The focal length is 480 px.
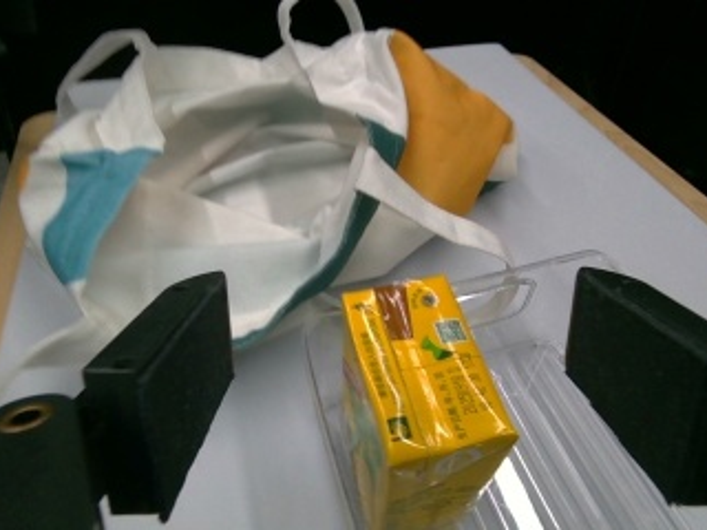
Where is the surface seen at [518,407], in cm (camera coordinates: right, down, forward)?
(9.1, 7.9, 26.4)

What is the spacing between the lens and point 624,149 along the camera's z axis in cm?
46.7

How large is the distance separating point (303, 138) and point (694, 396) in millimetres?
370

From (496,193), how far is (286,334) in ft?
0.702

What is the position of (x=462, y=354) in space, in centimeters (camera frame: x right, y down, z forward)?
(3.5, 2.9, 15.4)

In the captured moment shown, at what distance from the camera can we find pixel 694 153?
1431mm

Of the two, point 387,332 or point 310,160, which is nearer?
point 387,332

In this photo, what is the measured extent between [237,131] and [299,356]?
212 mm

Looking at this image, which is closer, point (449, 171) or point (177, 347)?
point (177, 347)

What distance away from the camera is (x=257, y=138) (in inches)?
16.03

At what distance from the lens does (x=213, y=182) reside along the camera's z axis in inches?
14.70

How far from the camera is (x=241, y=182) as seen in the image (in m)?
0.388

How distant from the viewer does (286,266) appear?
10.81 inches

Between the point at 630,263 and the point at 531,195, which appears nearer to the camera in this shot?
the point at 630,263

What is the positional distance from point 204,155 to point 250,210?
62 mm

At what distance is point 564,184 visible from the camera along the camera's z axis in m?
0.405

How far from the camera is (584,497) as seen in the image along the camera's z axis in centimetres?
23.3
